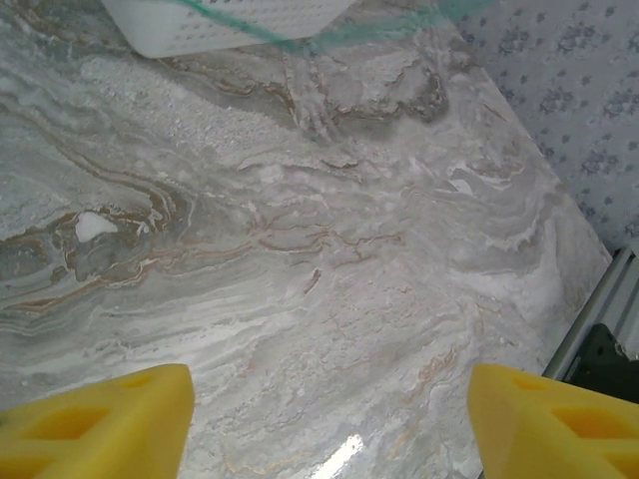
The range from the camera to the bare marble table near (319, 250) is 30.7 centimeters.
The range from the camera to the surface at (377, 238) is 34.3 centimeters.
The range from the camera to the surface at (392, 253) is 34.5 centimeters.
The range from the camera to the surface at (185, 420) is 9.1 centimeters.
